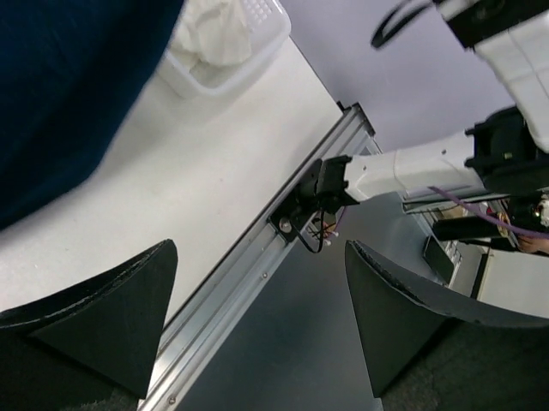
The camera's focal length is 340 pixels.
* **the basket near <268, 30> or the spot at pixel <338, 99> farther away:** spot at pixel <338, 99>
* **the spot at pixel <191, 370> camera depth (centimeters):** 51.5
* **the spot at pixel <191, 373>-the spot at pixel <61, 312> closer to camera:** spot at pixel <61, 312>
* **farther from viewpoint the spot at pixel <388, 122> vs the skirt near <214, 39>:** spot at pixel <388, 122>
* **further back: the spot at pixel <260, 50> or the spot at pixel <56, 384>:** spot at pixel <260, 50>
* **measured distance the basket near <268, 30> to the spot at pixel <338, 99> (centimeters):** 30.6
